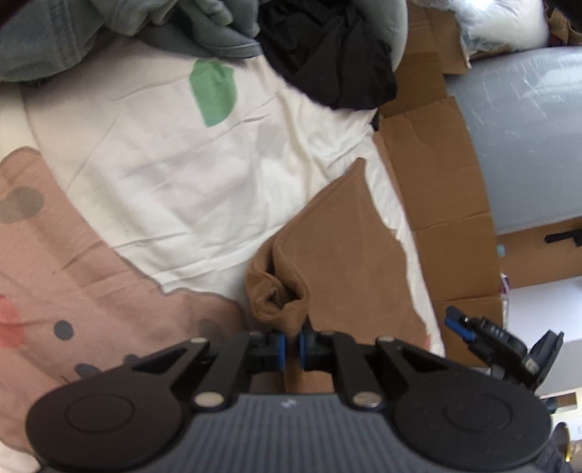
Is the white patterned bedsheet at (175, 164) less than 20 in out from the lens?
Yes.
How far from the camera would you say the brown garment at (338, 255) is? Give it in inches.
Maybe 11.4 in.
Compute the depth of the spot at (160, 363) in camera coordinates. Give it in inches.
Maybe 3.1 in.
Could you work out the distance between the brown garment at (338, 255) and the white patterned bedsheet at (175, 164)? Give it in inches.
Close to 7.5 in.
Check if the spot at (236, 381) is closer to camera than the spot at (67, 236).
Yes.
What is the Euclidean distance between the spot at (313, 96) and the spot at (309, 88)? Give it in inches.
0.6 in
Distance of the spot at (313, 96) from the lens? Give it in inches.
11.4 in, roughly.
